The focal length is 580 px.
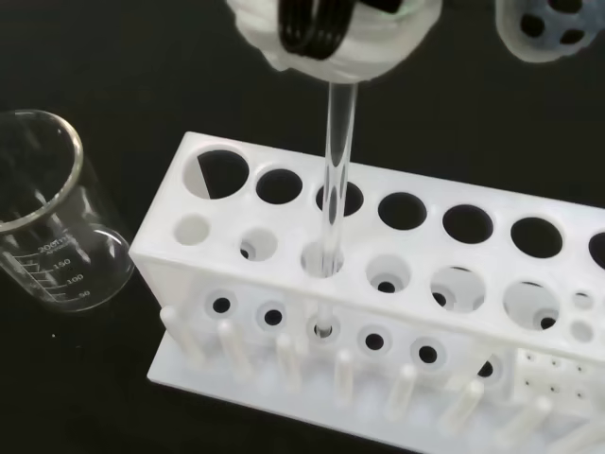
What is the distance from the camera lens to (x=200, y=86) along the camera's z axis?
1.369 ft

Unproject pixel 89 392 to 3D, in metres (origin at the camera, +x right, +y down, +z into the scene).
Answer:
(-0.113, 0.087, 0.305)

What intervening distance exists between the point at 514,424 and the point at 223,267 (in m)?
0.144

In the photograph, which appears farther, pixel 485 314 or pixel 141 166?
pixel 141 166

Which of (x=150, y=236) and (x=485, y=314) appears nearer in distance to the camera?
(x=485, y=314)

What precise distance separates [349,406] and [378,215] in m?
0.104

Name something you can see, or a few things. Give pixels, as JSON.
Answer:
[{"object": "thin clear glass rod", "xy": [336, 180]}]

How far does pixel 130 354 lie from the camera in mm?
315

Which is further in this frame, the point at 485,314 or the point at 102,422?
the point at 102,422

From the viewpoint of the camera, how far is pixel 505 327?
223mm

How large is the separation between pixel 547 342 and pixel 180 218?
159mm

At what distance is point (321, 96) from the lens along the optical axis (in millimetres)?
408

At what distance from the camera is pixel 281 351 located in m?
0.248

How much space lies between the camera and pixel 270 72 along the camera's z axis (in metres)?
0.423

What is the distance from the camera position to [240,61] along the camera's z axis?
42.9cm

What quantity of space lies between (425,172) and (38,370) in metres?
0.254

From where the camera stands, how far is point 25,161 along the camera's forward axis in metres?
0.294

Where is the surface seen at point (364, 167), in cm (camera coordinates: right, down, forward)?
(2.8, -2.8, 26.5)
